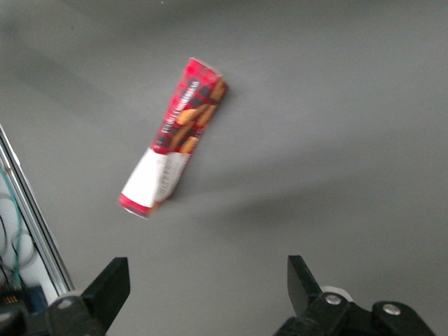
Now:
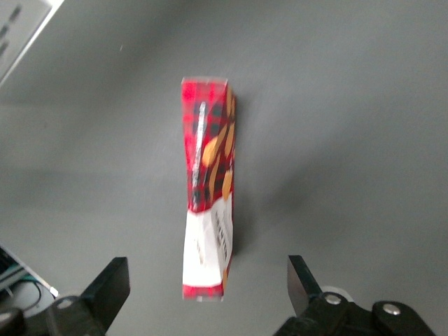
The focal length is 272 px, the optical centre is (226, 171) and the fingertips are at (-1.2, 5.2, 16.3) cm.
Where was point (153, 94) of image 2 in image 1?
[170, 50]
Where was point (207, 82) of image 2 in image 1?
[207, 68]
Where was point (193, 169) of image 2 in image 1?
[167, 122]
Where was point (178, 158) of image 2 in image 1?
[164, 108]
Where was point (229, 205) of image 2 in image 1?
[183, 162]
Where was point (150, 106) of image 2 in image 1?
[163, 58]
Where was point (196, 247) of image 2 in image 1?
[144, 174]
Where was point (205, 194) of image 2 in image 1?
[168, 143]
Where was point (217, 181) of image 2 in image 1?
[182, 139]
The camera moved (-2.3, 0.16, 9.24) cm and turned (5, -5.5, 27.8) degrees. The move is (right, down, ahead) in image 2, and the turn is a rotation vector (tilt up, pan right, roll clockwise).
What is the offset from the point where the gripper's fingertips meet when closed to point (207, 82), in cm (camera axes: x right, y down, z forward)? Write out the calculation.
Match in image 1: (207, 68)
Lens distortion: small
Without the rotation = (207, 68) rotated by (-5, 5.5, -27.8) degrees = (194, 108)
Disparity in y = 108 - 82 = 26 px
Pixels from centre = 108 - 171 = -63 px
Depth = (focal length * move down - pixels from centre * move ahead) / disparity = (272 * 0.16 - (-63) * 9.24) / 26 = (43.52 - (-582.12)) / 26 = 625.64 / 26 = 24.1 cm
Right of the camera = (x - centre x) * depth / focal length = (207 - 226) * 24.1 / 272 = -1.7 cm
Down from the camera = (y - centre y) * depth / focal length = (82 - 171) * 24.1 / 272 = -7.9 cm
From the fingertips = (right, down, depth) - fingertips = (-1.7, -7.9, 24.1) - (-1.2, 5.2, 16.3) = (-0.5, -13.1, 7.8) cm
Between the fingers? no
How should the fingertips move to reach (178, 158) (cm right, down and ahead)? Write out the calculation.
Match in image 1: (164, 108)
Lens distortion: small
Without the rotation = (164, 108) rotated by (-5, 5.5, -27.8) degrees = (175, 161)
Disparity in x = 175 - 178 = -3 px, too small to triangulate
Estimated depth: about 35.7 cm
Right of the camera = (x - centre x) * depth / focal length = (178 - 226) * 35.7 / 272 = -6.3 cm
Down from the camera = (y - centre y) * depth / focal length = (158 - 171) * 35.7 / 272 = -1.7 cm
From the fingertips = (right, down, depth) - fingertips = (-6.3, -1.7, 35.7) - (-1.2, 5.2, 16.3) = (-5.1, -6.9, 19.4) cm
Between the fingers? no
